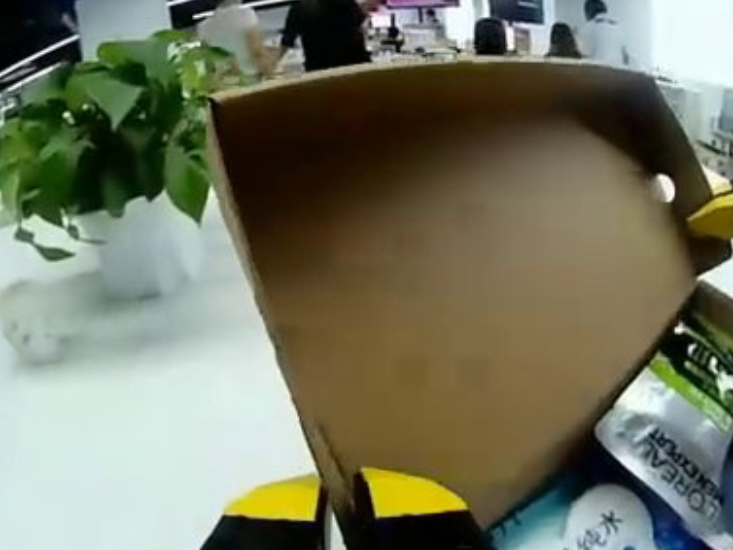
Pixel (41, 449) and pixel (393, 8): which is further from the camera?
Pixel (393, 8) is further away.
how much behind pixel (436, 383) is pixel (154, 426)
Pixel (154, 426) sits 136 mm further back.
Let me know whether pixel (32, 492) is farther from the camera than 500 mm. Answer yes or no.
No
